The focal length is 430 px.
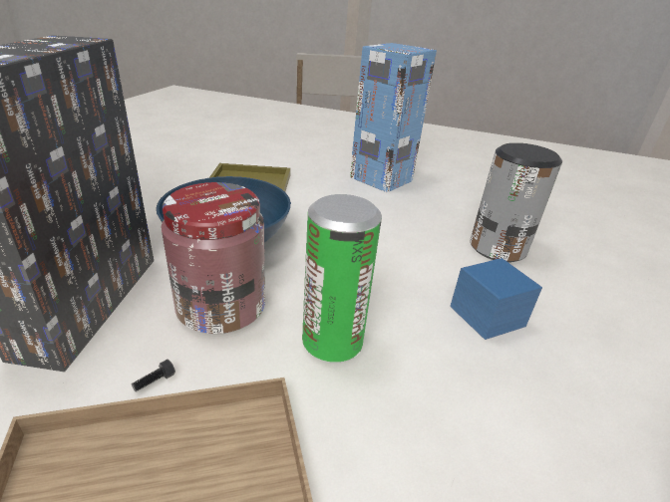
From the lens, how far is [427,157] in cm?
79.3

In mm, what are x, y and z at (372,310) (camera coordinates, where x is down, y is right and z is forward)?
(58, 36, 425)

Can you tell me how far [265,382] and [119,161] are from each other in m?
0.234

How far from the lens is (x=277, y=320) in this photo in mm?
402

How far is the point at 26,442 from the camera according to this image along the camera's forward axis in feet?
0.906

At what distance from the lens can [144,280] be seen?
43.6 cm

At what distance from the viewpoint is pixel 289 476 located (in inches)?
10.86

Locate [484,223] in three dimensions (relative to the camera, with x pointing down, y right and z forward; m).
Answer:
(-0.031, 0.168, 0.507)

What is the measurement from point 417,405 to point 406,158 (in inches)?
16.19

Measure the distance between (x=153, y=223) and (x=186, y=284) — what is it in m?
0.225

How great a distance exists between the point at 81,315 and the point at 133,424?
10.8 cm

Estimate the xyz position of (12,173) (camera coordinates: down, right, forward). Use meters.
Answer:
(-0.048, -0.201, 0.256)

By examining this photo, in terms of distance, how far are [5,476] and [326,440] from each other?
0.203 metres

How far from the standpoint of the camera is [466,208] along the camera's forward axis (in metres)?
0.629

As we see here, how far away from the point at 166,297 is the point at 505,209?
1.203ft

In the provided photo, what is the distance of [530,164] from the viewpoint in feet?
1.478

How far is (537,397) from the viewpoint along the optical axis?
35.3 centimetres

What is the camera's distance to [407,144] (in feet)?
2.101
